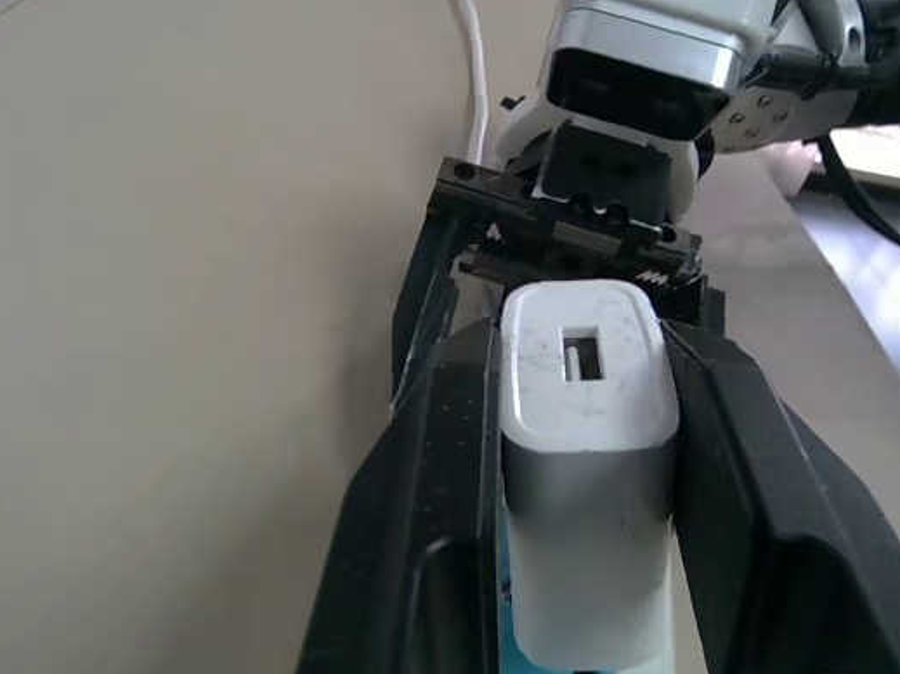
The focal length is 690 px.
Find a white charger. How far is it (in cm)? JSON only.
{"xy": [590, 479], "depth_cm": 8.0}
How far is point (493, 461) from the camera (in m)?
0.069
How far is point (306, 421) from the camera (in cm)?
19.7
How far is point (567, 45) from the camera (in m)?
0.144
